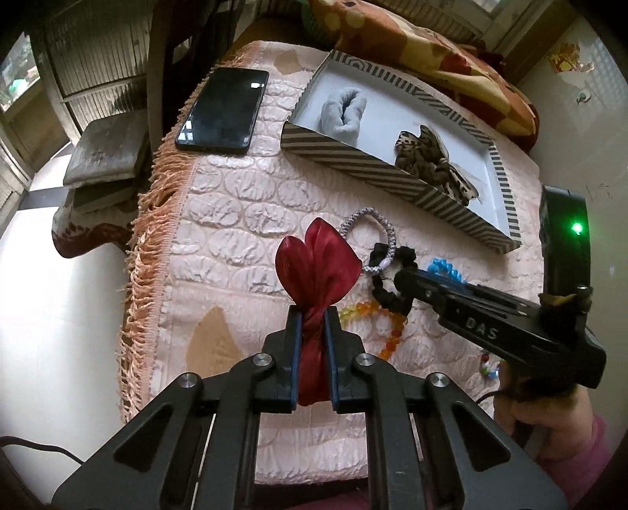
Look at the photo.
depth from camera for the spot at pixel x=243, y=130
approx. 20.7 cm
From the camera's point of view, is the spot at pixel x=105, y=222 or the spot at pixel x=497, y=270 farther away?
the spot at pixel x=105, y=222
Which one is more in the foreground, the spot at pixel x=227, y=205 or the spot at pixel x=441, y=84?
the spot at pixel x=227, y=205
